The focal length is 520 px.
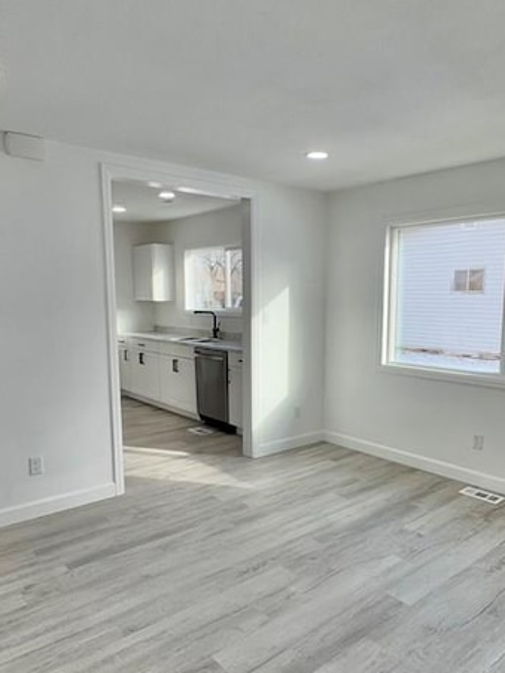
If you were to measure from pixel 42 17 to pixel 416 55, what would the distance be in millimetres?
1439

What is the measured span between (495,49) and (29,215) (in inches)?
113

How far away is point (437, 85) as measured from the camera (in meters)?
2.47

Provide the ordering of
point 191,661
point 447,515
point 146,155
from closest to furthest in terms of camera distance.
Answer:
1. point 191,661
2. point 447,515
3. point 146,155

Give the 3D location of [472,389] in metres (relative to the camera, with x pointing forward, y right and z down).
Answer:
(3.94, 1.77, 0.43)

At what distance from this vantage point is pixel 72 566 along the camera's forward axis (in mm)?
2922

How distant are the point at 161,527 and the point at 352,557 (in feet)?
4.18

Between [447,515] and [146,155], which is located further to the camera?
[146,155]

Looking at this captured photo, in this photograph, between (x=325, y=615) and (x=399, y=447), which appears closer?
(x=325, y=615)

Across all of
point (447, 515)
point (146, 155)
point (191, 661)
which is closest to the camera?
point (191, 661)

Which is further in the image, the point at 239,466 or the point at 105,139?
the point at 239,466

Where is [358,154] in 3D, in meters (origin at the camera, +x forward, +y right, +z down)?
(3.69, 0.77, -1.26)

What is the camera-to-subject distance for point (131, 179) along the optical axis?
4.05 metres

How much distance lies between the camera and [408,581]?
2581mm

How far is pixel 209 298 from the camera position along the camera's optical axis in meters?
7.05

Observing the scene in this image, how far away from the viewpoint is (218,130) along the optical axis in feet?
10.8

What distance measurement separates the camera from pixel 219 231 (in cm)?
661

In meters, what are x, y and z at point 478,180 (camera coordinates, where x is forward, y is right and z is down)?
(3.86, 1.73, -1.16)

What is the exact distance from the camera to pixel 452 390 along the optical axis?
4.09 metres

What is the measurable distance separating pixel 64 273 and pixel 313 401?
2658mm

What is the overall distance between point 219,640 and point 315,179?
365 centimetres

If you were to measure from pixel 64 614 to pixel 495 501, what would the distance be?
114 inches

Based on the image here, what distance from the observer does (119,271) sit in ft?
26.3
